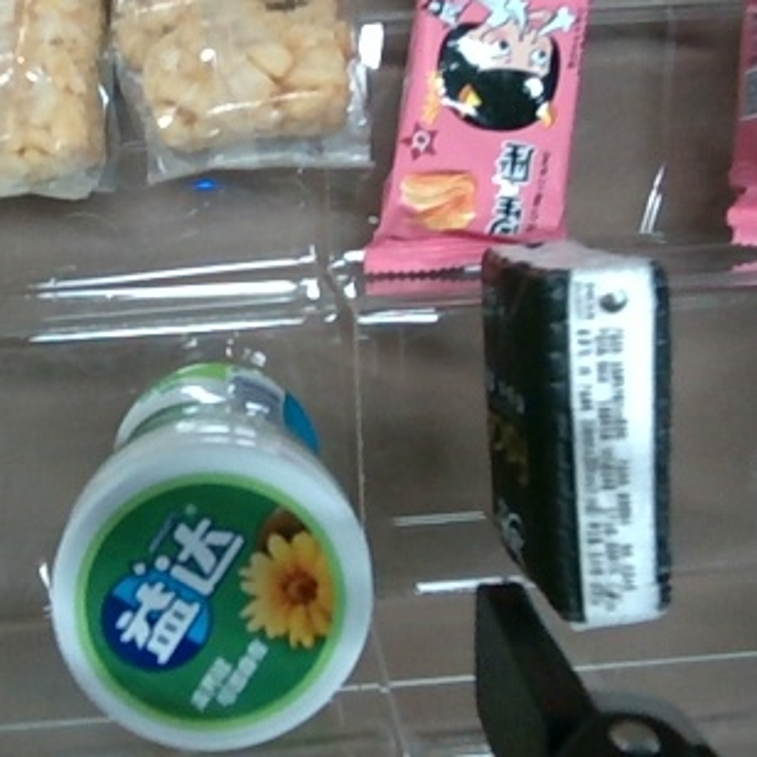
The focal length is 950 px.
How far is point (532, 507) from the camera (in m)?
0.200
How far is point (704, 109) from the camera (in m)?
0.326
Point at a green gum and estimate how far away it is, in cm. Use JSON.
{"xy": [210, 591], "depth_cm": 15.8}
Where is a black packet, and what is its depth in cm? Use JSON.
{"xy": [581, 428], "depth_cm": 18.8}
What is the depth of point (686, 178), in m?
0.327
